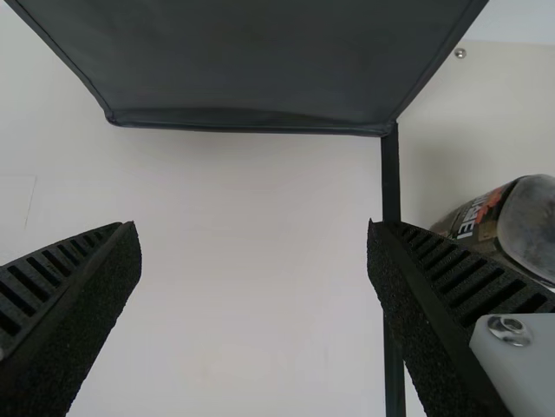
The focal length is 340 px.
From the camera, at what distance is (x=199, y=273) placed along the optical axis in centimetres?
31.8

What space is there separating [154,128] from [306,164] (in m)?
0.161

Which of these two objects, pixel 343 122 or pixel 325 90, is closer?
pixel 325 90

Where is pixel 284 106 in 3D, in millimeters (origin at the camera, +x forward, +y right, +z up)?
(306, 5, 91)

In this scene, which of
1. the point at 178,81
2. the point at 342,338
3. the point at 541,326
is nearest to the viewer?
the point at 541,326

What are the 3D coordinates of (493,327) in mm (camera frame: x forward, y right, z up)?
(63, 40, -22)

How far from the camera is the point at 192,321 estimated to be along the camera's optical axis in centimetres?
30.7

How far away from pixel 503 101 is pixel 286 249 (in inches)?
11.58

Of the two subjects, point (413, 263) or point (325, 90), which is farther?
point (325, 90)

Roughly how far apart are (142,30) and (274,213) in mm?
187

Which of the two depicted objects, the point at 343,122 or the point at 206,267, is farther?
the point at 343,122

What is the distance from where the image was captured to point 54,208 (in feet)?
1.074

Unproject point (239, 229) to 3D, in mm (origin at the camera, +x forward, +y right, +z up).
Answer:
(329, -37, -21)

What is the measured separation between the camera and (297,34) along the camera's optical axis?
8.37 inches

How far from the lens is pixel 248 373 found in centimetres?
29.8

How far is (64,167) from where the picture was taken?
338 mm

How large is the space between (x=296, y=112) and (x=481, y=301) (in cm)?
26.8

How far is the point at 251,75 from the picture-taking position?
259 mm

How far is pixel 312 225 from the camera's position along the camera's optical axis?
0.333 meters

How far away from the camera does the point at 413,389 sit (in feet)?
0.988

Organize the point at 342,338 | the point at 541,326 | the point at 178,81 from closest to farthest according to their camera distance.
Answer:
the point at 541,326
the point at 178,81
the point at 342,338

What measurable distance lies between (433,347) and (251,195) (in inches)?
10.92

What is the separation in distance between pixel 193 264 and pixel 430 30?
0.864 ft
